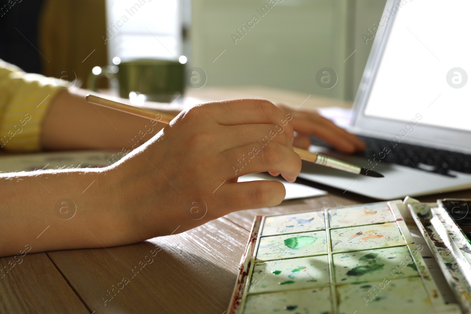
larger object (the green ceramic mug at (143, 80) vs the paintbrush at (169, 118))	The paintbrush.
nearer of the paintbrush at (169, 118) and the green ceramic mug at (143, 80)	The paintbrush.
